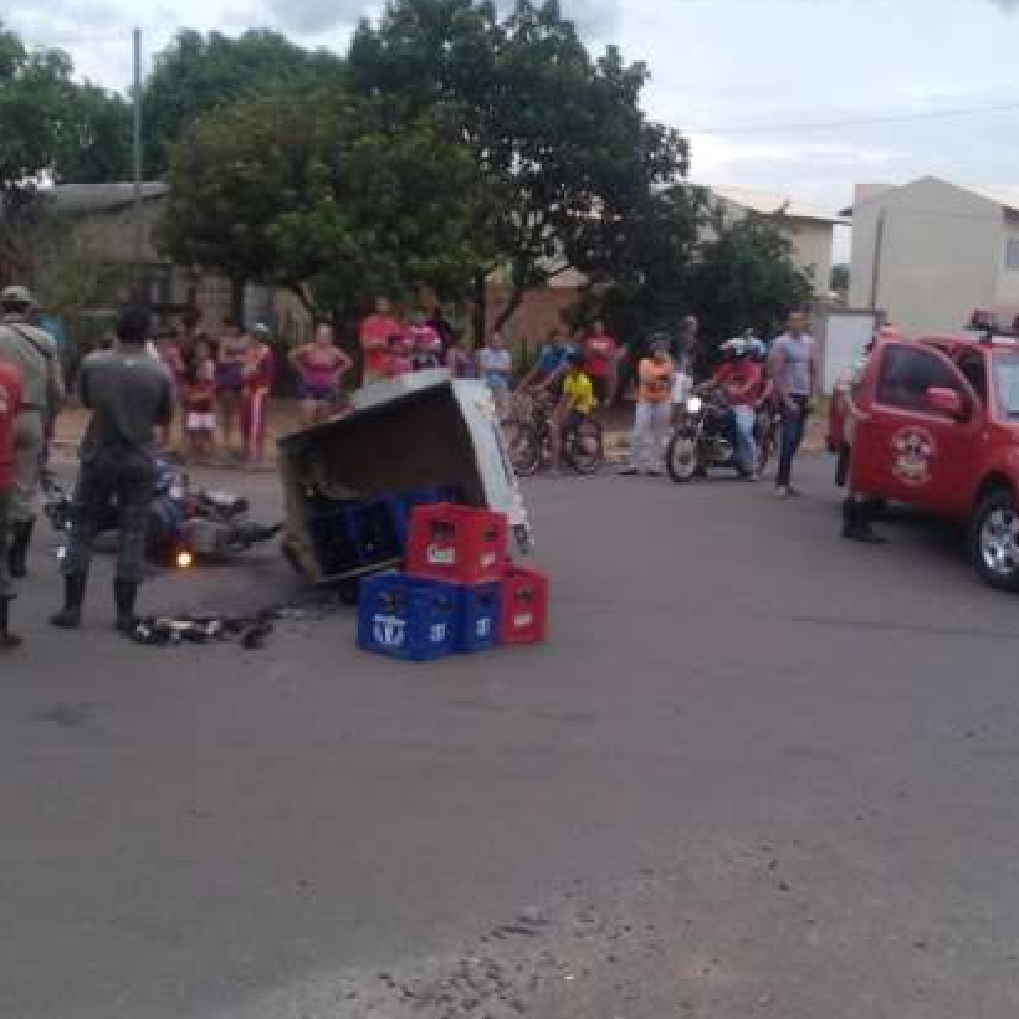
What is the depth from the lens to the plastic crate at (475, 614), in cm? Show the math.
Opposite edges: (477, 584), (477, 652)
Actual size parallel to the image plane ≈ 36.2 cm
Apparent size = 652 − 584 = 68 px
Focal length ≈ 1600 px
Depth = focal length × actual size / apparent size = 1600 × 36.2 / 68 = 851.8 cm
